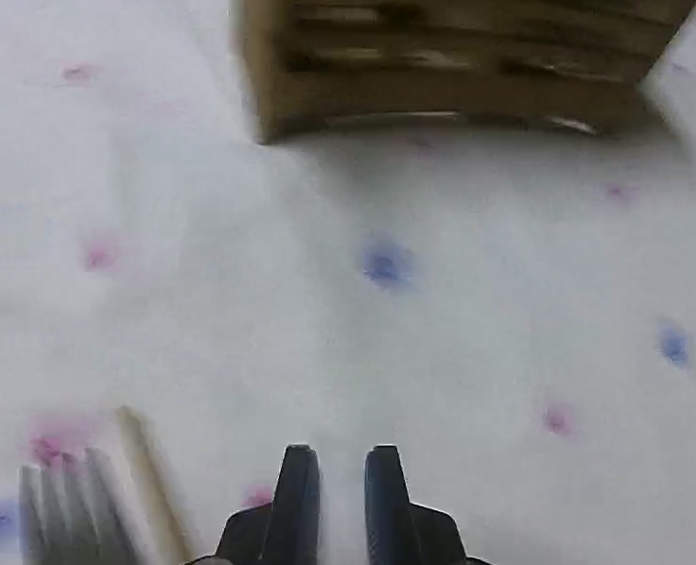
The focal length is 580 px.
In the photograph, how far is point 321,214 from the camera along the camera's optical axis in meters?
0.159

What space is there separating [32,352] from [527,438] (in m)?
0.122

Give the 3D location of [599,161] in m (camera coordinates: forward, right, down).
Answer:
(0.201, 0.093, -0.046)

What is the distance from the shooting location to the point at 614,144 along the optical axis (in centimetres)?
20.9

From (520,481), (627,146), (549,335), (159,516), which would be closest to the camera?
(159,516)

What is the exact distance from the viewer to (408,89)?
0.169 meters

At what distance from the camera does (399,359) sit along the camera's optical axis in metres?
0.142

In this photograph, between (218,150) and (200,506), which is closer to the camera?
(200,506)

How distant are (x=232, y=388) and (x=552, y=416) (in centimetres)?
8.2

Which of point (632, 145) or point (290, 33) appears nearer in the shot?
point (290, 33)

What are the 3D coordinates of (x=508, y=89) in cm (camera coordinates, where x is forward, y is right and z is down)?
(17.9, 5.2, -6.3)

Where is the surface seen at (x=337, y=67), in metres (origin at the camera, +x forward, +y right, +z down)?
(0.154, -0.003, -0.059)

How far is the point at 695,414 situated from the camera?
0.154 metres

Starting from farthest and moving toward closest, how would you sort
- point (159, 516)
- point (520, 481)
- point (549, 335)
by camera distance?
point (549, 335) > point (520, 481) > point (159, 516)

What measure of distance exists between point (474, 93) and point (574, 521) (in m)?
0.130

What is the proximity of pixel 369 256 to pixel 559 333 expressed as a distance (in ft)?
0.190

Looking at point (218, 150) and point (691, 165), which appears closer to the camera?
point (218, 150)

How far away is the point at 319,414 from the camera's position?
0.429 feet

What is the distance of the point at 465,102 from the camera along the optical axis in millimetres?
180

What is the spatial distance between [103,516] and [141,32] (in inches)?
6.27

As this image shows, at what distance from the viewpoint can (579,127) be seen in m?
0.208

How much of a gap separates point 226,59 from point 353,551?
0.155 metres

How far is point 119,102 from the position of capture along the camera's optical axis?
166mm
